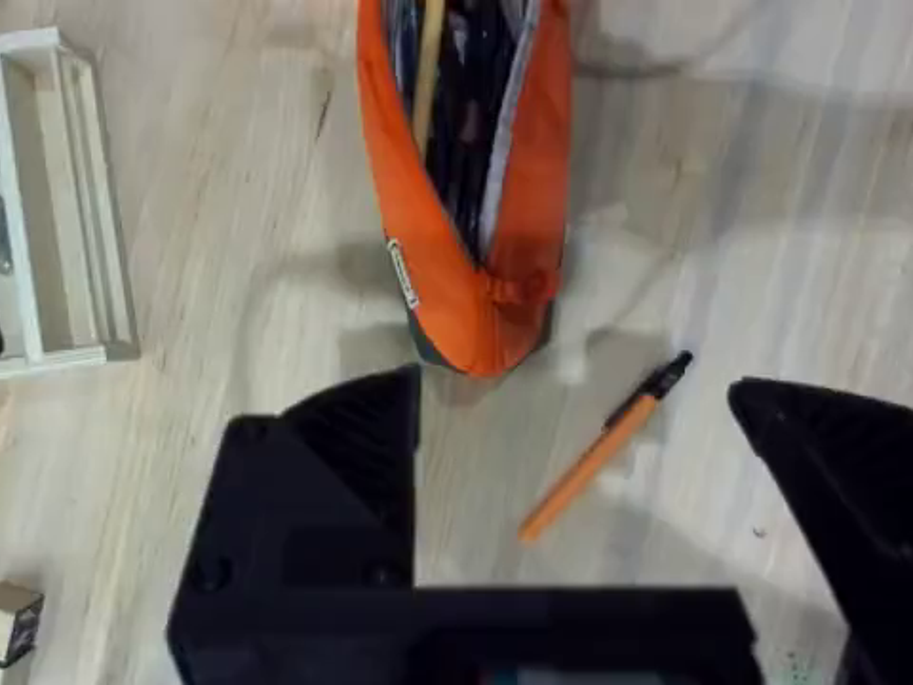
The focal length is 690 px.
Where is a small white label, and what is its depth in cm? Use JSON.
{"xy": [394, 244], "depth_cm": 35.1}
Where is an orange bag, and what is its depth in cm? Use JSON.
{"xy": [478, 305], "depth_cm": 32.5}
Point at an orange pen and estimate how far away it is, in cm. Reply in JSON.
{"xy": [636, 410], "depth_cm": 40.3}
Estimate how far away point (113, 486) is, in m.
0.422
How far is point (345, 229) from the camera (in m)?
0.415
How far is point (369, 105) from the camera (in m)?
0.321
